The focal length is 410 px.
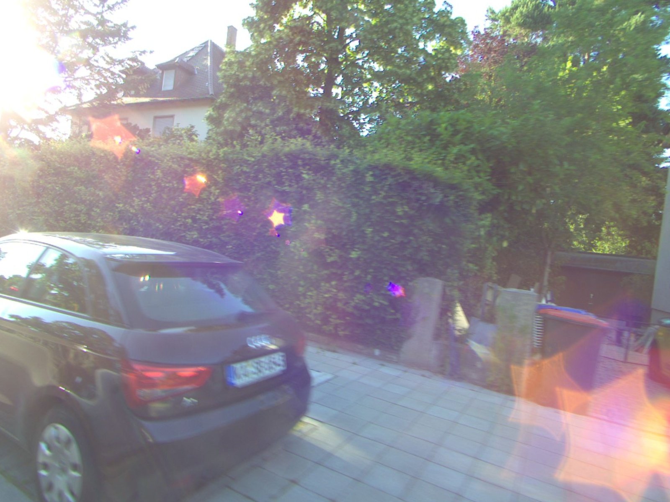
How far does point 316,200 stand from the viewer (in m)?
6.15

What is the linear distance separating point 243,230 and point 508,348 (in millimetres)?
4234

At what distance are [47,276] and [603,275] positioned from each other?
76.0ft

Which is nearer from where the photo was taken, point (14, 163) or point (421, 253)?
point (421, 253)

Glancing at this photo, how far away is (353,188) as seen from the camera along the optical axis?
5972mm

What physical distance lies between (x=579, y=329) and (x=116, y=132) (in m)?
14.9

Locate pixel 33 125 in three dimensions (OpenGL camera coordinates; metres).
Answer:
(-12.06, 4.83, -16.14)

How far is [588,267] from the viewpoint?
2040 centimetres

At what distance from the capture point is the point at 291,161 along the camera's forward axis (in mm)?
6512

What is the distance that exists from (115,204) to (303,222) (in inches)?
183

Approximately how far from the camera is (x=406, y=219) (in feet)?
18.5

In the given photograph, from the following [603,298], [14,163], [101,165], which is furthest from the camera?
[603,298]

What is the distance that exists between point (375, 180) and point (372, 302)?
1660mm

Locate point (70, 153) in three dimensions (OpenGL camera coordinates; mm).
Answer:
(-5950, 2105, -9084)

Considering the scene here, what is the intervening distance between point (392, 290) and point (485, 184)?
2239 millimetres

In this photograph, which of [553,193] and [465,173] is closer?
[465,173]

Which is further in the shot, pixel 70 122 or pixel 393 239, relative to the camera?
pixel 70 122

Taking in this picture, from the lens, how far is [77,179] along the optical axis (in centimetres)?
897

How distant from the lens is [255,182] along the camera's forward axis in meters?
6.71

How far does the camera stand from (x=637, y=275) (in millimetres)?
17033

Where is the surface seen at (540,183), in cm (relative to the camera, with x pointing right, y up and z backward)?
(344, 108, -713)

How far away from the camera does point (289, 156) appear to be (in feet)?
21.5

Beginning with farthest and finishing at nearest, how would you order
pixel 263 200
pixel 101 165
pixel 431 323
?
pixel 101 165, pixel 263 200, pixel 431 323
